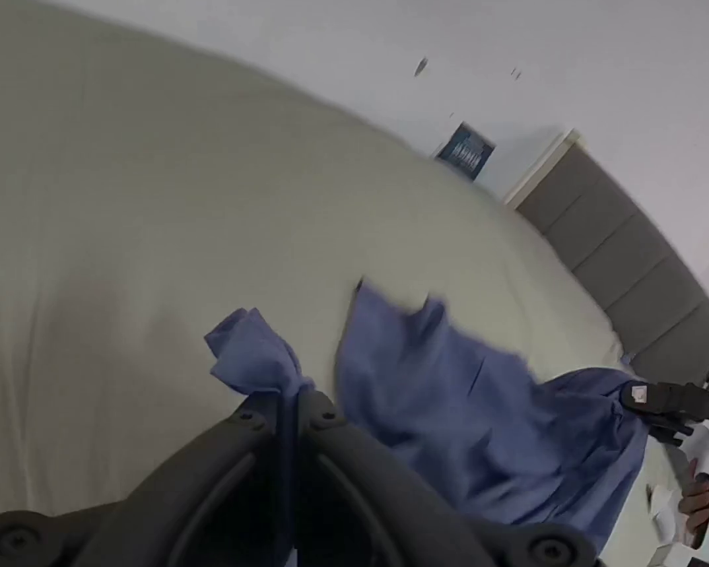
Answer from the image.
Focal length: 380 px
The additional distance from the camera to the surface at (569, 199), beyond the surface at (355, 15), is 34.9 cm.
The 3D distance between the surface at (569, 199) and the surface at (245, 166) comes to 102.7 cm.
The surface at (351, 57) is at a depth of 76.4 cm.
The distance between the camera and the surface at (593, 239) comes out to 95.2 cm.
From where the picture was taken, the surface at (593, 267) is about 93.5 cm away.
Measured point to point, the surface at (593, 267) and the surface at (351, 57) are 85.2 cm apart.
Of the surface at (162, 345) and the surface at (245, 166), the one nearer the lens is the surface at (162, 345).
